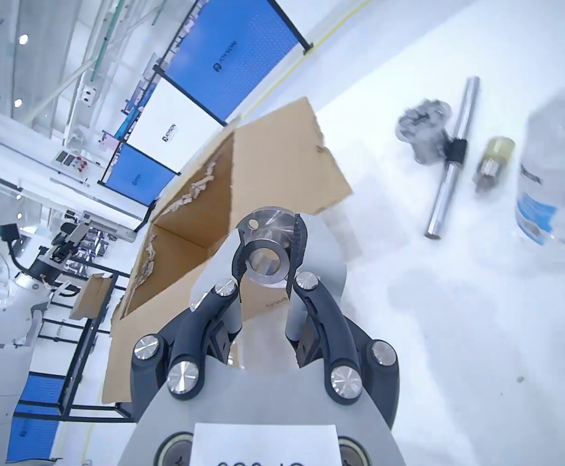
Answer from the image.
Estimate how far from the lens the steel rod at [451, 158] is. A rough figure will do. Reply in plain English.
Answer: The steel rod at [451, 158] sits about 10 inches away.
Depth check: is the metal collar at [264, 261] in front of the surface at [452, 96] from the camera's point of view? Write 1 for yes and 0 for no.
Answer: 1
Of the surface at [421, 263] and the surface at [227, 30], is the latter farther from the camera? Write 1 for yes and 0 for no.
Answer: 1
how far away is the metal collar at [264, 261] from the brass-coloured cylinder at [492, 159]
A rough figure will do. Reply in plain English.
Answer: Estimated: 10 inches.
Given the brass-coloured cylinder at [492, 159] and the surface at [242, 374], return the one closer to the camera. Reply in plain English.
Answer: The surface at [242, 374] is closer to the camera.
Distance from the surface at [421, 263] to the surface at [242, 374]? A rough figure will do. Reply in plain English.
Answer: My estimate is 9 inches.
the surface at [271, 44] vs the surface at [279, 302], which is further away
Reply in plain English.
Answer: That would be the surface at [271, 44].
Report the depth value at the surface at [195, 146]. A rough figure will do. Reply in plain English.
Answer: Somewhere near 137 inches.
